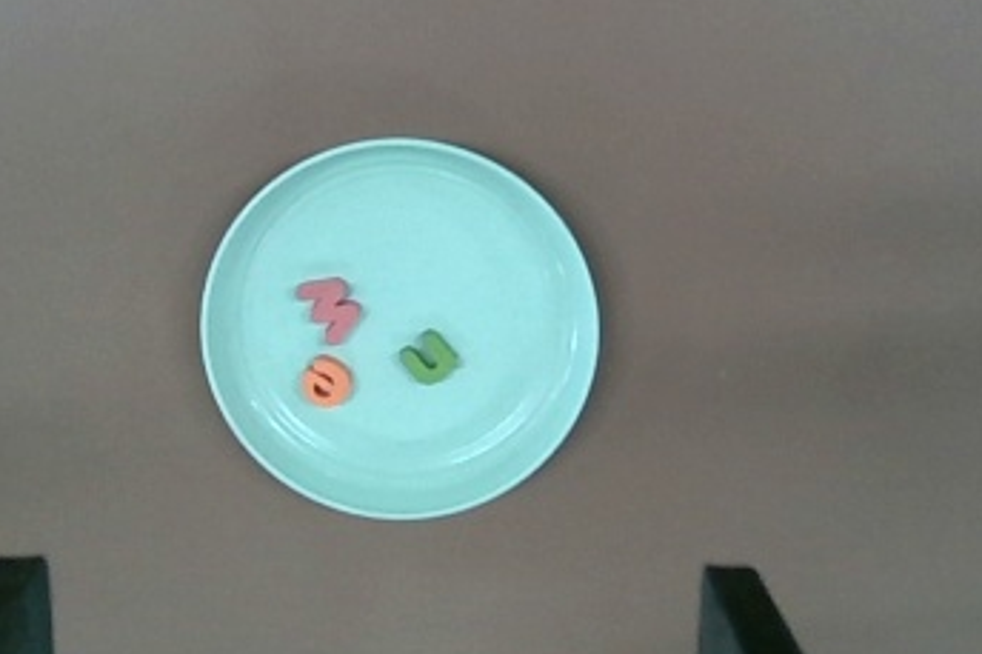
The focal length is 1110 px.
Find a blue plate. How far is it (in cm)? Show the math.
Position in the image: (441, 241)
Edge pixels: (204, 329), (598, 329)
Size in pixels = 598 − 204 = 394 px
Real size ≈ 19.8 cm
Distance from the camera = focal length × real size / size in pixels = 1110 × 19.8 / 394 = 55.8 cm
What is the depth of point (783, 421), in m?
0.58
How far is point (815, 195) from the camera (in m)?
0.56
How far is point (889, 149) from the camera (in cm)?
55.5
